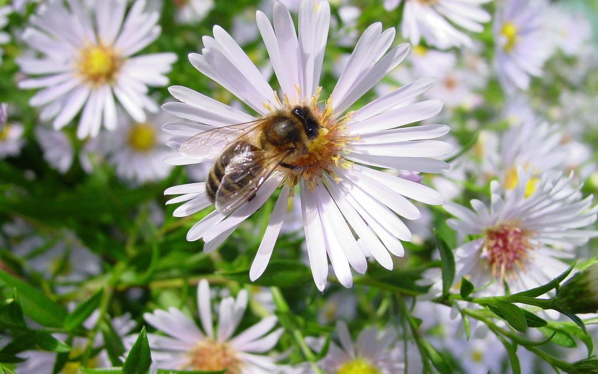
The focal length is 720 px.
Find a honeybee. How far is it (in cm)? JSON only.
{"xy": [252, 153], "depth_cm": 6.5}
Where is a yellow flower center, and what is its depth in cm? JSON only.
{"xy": [321, 147], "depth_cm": 7.0}
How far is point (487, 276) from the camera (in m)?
0.071
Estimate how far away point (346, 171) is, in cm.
6.9
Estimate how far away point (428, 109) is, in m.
0.062
